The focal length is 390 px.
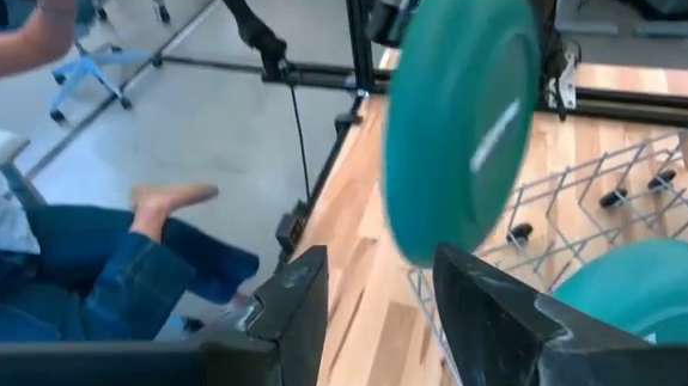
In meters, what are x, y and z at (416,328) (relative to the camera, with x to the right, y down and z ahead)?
(0.109, 0.202, 0.577)

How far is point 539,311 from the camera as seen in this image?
6.8cm

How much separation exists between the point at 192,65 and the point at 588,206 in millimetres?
2528

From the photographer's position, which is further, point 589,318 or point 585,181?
point 585,181

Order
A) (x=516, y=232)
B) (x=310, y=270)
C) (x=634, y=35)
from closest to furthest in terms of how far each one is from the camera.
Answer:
(x=310, y=270) → (x=516, y=232) → (x=634, y=35)

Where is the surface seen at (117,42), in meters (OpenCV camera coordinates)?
(-1.678, -1.118, 2.861)

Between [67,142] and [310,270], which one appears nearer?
[310,270]

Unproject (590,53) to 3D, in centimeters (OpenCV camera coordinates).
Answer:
(135.0, -76.7, 212.9)

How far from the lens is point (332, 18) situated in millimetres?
2742

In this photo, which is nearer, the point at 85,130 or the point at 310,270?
the point at 310,270

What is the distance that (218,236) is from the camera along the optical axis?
5.424 ft

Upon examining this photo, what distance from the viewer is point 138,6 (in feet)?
10.597

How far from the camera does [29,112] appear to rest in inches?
95.01

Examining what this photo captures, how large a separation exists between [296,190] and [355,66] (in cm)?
93.8

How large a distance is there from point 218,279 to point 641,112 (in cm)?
94.7

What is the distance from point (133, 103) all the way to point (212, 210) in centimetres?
114.8

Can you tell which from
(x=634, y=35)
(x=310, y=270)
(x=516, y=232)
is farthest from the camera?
(x=634, y=35)

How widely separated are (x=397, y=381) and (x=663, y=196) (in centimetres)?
55.5

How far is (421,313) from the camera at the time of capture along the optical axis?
59.1 cm

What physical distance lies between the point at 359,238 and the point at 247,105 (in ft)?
5.651

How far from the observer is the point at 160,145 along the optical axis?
209.1cm

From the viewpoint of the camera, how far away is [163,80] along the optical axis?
2498 mm

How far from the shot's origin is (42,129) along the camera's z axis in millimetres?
2293
